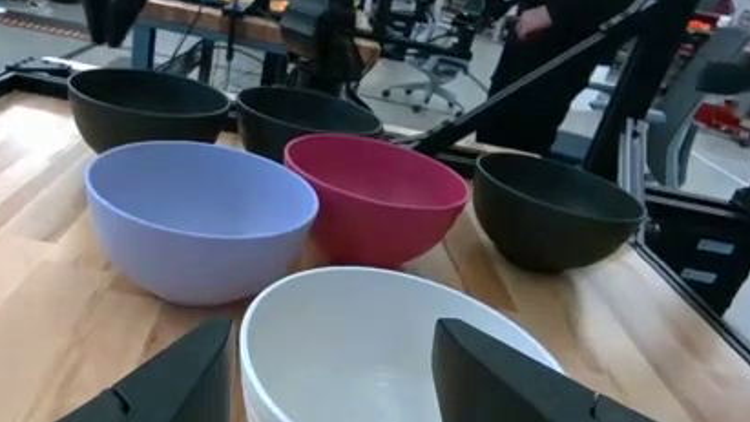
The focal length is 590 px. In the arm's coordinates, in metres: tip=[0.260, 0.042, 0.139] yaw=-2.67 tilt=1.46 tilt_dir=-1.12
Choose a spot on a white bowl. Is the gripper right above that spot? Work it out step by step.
White bowl: at (369, 395)
Spot straight below the gripper: below the image
Offset right in the image ~ 0.059 m
Offset up in the image ~ 0.164 m
Image right, in the arm's axes = (cos(yaw), sin(yaw)) = (cos(-2.67), sin(-2.67)) = (-0.891, -0.454)
Image up, in the arm's axes = (-sin(yaw), cos(yaw)) = (0.454, -0.891)
Move = offset right * image right + offset up * image up = 0.059 * (-0.891, -0.454) + 0.164 * (0.454, -0.891) = (0.022, -0.173) m
Goal = tip + move = (0.260, 0.042) + (0.022, -0.173) = (0.282, -0.131) m
Distance to move = sqrt(0.022**2 + (-0.173)**2) = 0.174 m
Lined up (within 0.02 m)? 0.174 >= 0.02, so no
